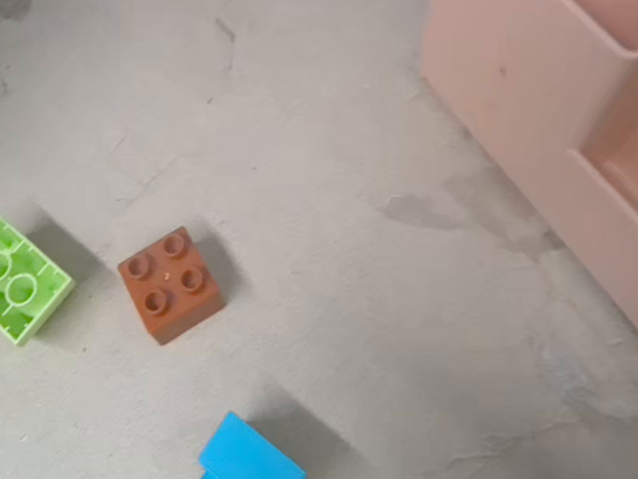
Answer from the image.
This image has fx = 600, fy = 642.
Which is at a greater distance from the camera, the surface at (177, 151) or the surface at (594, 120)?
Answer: The surface at (177, 151).
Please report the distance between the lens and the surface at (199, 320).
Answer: 244mm.
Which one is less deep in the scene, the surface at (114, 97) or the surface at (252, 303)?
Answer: The surface at (252, 303).
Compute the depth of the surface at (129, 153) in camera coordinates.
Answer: 280mm.
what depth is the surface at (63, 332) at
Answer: 246mm.
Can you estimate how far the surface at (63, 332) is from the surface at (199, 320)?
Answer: 59mm.
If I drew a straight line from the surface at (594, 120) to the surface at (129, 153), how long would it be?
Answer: 193mm.
